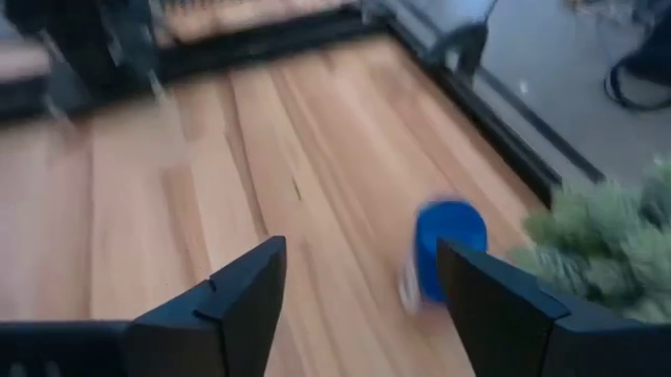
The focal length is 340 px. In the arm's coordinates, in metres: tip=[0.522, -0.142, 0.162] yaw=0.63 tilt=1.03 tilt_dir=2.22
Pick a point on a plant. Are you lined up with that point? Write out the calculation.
Plant: at (600, 254)
Going straight down, the gripper lands at: (355, 360)
Gap right in the image ≈ 0.122 m
Gap up in the image ≈ 0.027 m
Image right, in the arm's axes = (cos(yaw), sin(yaw)) = (cos(0.63), sin(0.63)) = (0.808, 0.589)
Image up, in the arm's axes = (-sin(yaw), cos(yaw)) = (-0.589, 0.808)
Move = gap right × image right + gap up × image up = 0.122 × (0.808, 0.589) + 0.027 × (-0.589, 0.808) = (0.083, 0.094) m
New position = tip + move = (0.522, -0.142) + (0.083, 0.094) = (0.605, -0.048) m
Length of the move = √(0.083² + 0.094²) = 0.125 m
Lined up (within 0.02 m)? 0.125 ≥ 0.02, so no
